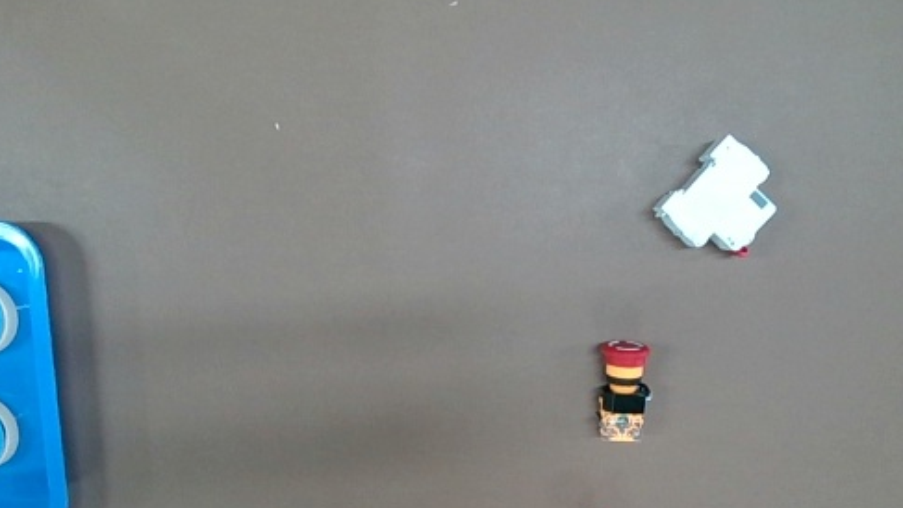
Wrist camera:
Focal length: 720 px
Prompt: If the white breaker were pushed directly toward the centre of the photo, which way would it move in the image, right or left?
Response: left

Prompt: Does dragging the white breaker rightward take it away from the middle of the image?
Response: yes

